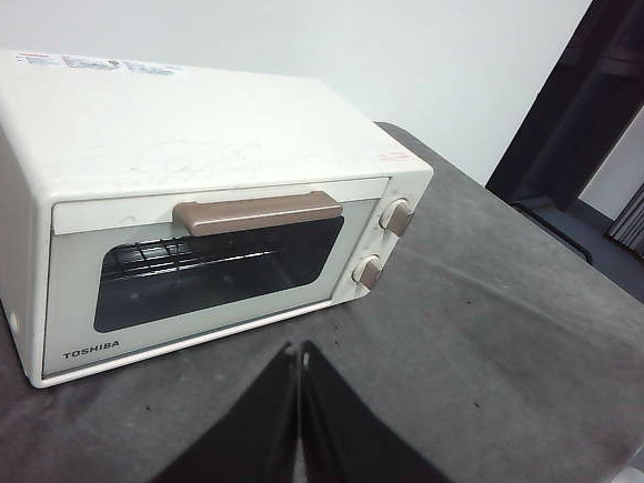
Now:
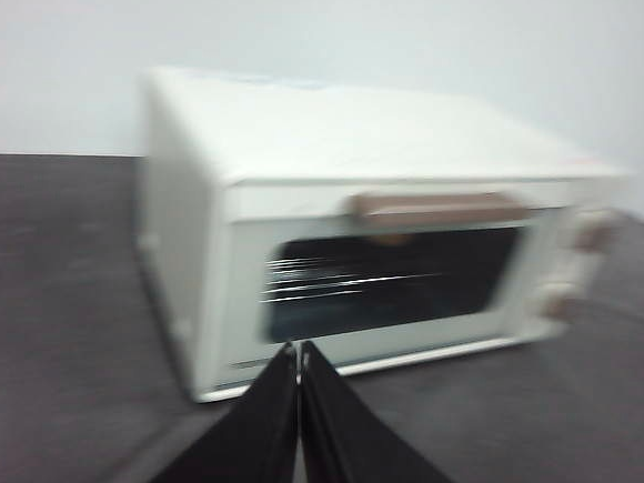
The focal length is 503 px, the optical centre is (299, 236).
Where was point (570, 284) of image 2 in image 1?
[387, 256]
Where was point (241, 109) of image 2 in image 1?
[72, 102]
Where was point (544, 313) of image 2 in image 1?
[366, 280]
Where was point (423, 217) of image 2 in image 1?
[244, 224]
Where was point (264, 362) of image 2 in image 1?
[105, 347]
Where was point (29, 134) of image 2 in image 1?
out of view
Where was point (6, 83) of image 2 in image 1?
out of view
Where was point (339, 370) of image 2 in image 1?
[181, 344]
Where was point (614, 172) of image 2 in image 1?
[421, 167]
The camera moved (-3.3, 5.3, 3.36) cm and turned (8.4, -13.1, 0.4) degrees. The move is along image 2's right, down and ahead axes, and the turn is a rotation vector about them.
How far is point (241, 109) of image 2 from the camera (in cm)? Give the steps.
In image 1: (72, 102)
Lens distortion: small
Without the rotation = (72, 102) rotated by (-8.4, 13.1, -0.4) degrees = (203, 186)
Disparity in y = 186 - 109 = 77 px
Pixels from centre = 186 - 236 = -50 px
Depth = (focal length * move down - pixels from centre * move ahead) / disparity = (503 * 5.3 - (-50) * 3.36) / 77 = (2665.9 - (-168)) / 77 = 2833.9 / 77 = 36.8 cm
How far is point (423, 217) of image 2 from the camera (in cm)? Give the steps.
In image 1: (244, 224)
Lens distortion: small
Without the rotation = (244, 224) rotated by (-8.4, 13.1, -0.4) degrees = (360, 298)
Disparity in y = 298 - 217 = 81 px
Pixels from centre = 298 - 236 = 62 px
Depth = (focal length * move down - pixels from centre * move ahead) / disparity = (503 * 5.3 - 62 * 3.36) / 81 = (2665.9 - 208.32) / 81 = 2457.58 / 81 = 30.3 cm
